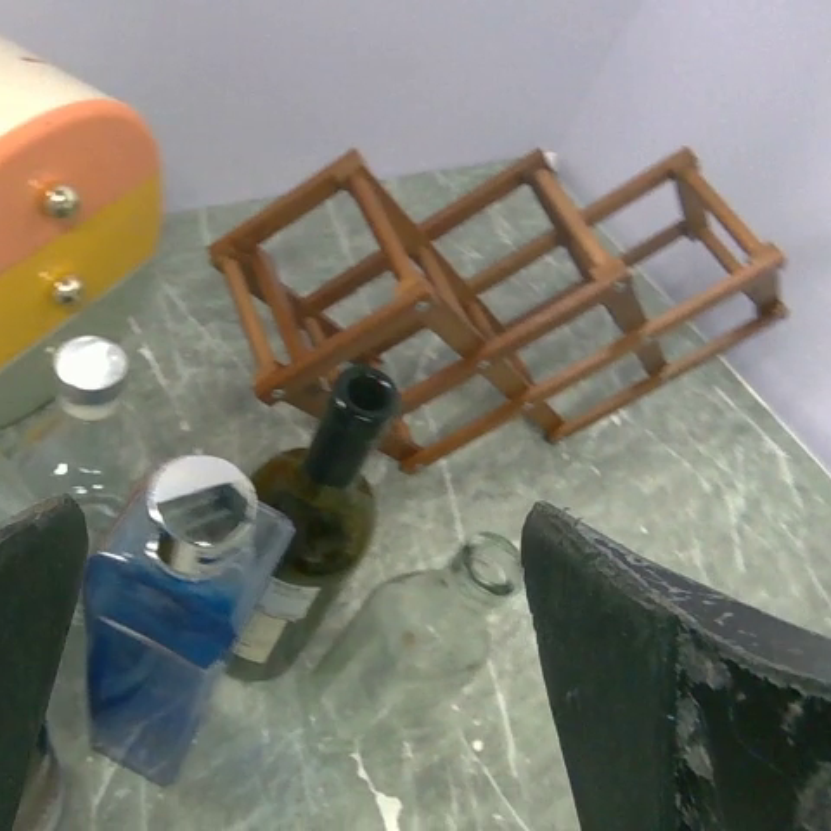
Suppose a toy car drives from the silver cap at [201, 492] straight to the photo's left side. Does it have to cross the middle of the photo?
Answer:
No.
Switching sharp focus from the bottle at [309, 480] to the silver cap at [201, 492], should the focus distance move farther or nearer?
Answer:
Nearer.
